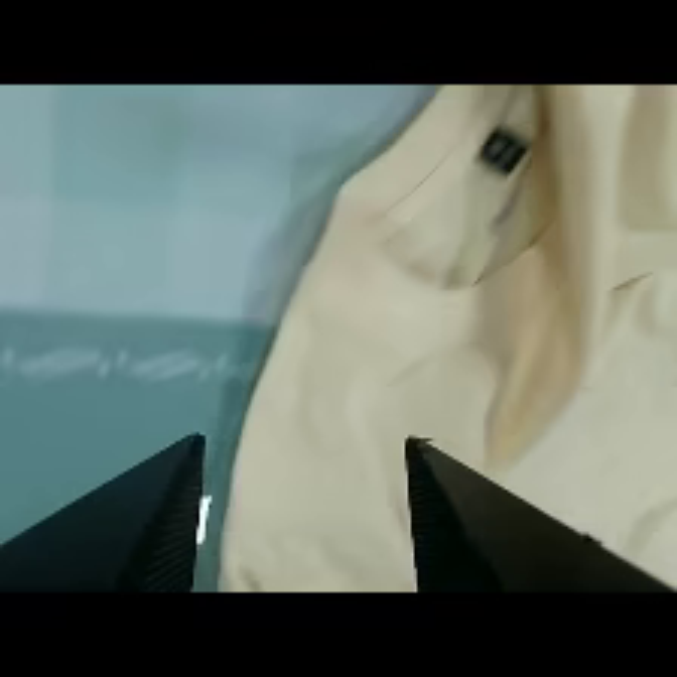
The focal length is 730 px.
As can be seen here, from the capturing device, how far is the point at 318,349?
0.936 feet

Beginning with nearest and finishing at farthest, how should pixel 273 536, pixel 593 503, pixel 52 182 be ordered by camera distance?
pixel 52 182, pixel 273 536, pixel 593 503

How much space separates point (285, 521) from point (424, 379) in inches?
3.39

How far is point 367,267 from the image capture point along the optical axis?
0.285 m

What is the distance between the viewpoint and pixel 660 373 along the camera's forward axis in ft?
1.364

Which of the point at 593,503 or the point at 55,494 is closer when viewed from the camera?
the point at 55,494

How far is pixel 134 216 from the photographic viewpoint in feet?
0.763

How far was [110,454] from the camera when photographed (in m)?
0.257

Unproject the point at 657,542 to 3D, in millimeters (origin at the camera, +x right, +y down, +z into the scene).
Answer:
(229, 129, 486)

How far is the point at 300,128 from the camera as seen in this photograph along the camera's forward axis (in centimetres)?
25.1

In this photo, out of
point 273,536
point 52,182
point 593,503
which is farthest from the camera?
point 593,503

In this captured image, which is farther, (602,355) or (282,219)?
(602,355)

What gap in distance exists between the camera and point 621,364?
392 millimetres

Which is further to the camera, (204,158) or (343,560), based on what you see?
(343,560)

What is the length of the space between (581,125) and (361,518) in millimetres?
201

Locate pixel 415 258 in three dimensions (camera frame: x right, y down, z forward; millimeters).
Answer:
(41, -37, 296)

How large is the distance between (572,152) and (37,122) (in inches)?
8.93

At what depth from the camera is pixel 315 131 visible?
254 mm

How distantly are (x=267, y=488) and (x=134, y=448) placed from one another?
6.0 cm

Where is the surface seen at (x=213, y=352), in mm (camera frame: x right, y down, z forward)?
(-37, 1, 264)

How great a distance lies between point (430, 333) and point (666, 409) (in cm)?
20.4

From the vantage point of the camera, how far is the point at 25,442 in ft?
0.793

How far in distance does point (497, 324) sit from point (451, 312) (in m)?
0.030
